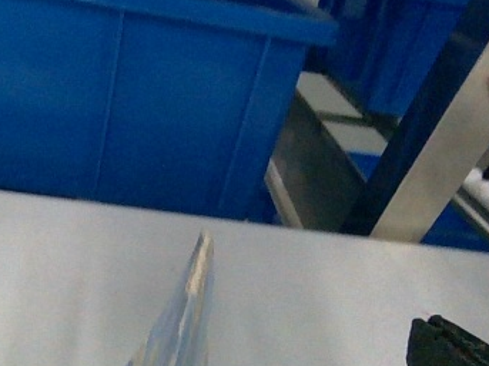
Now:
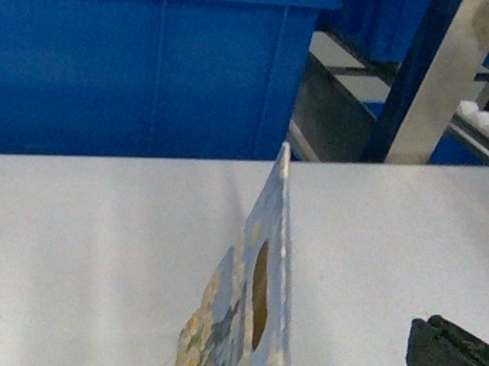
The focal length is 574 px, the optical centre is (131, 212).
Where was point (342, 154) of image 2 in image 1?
[323, 214]
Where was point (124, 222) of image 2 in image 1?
[37, 281]
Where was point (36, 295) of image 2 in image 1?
out of view
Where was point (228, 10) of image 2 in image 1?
[200, 34]
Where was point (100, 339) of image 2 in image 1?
out of view
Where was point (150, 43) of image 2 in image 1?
[104, 63]
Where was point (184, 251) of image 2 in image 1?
[105, 327]
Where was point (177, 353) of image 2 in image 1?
out of view
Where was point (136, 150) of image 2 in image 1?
[80, 186]
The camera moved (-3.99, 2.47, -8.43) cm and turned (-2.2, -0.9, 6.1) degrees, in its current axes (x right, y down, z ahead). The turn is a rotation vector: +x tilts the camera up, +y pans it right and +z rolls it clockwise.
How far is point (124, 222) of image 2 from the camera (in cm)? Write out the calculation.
Match in image 1: (37, 281)
Lens distortion: small
Corrected for the turn = (37, 281) rotated by (2.2, 0.9, -6.1) degrees = (53, 268)
Parallax in x = 53 - 124 = -71 px
Pixels from centre = 53 - 131 = -78 px
Depth = (focal length * move right - pixels from centre * move ahead) / parallax = (574 * (-3.99) - (-78) * (-8.43)) / (-71) = (-2290.26 - 657.54) / (-71) = -2947.8 / (-71) = 41.5 cm
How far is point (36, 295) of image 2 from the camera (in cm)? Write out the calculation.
Match in image 1: out of view, so can't triangulate
Depth by eye ≈ 36.4 cm
